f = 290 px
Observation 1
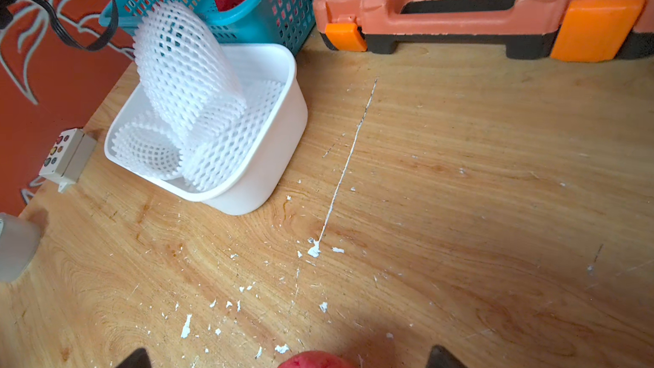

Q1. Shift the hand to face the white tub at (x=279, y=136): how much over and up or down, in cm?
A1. left 1.2 cm, up 1.8 cm

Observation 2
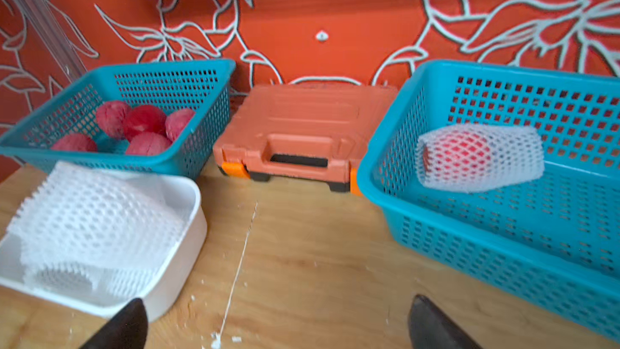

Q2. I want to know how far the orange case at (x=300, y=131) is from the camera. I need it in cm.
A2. 42.3 cm

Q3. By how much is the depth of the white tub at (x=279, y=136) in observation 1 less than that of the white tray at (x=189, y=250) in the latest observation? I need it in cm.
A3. 7.9 cm

